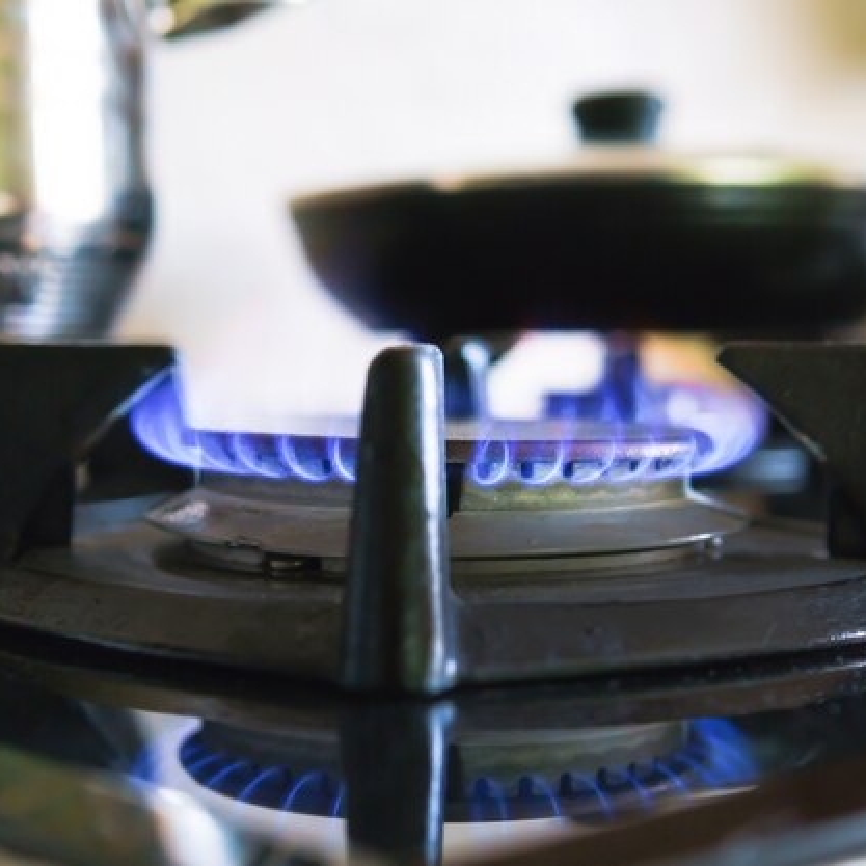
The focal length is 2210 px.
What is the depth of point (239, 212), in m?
0.98
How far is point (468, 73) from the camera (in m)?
1.07
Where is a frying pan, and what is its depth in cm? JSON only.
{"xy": [634, 237], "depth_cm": 74.7}
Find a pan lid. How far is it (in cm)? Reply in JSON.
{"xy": [665, 167], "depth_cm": 74.7}
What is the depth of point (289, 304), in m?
1.01
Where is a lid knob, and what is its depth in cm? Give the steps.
Position in the image: (617, 117)
Endpoints: (576, 119), (661, 115)
Apparent size = √((661 - 576)² + (119 - 115)²) = 85 px
Real size ≈ 3.2 cm
Distance = focal length · real size / apparent size = 2210 · 3.2 / 85 = 83.2 cm
